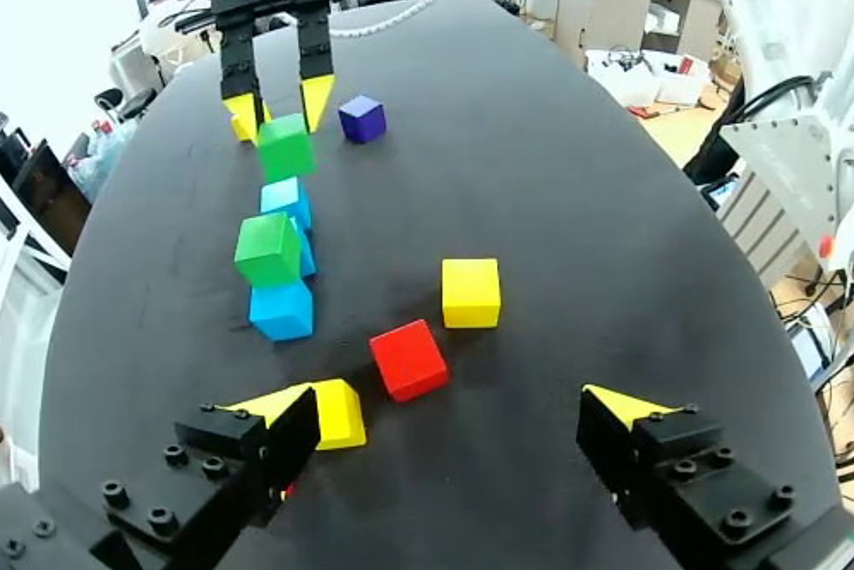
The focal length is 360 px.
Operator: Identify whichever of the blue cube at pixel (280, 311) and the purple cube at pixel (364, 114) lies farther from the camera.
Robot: the purple cube
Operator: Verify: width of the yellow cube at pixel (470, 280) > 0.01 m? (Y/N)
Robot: Y
